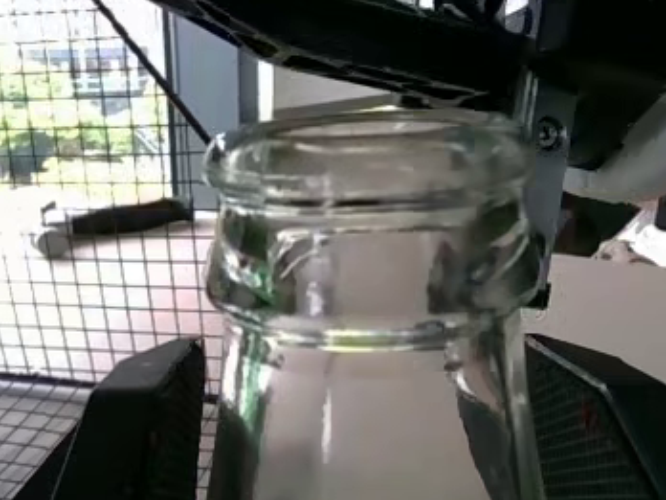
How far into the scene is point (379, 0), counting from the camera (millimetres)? Roughly 117 mm.
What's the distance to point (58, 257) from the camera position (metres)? That's 0.592 m.
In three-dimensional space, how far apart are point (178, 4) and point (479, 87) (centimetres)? roughly 5.0 cm
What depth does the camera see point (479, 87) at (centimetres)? About 12.6 cm.
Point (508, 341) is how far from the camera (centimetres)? The camera is 8.2 cm from point (508, 341).
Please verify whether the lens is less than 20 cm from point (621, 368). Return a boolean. true
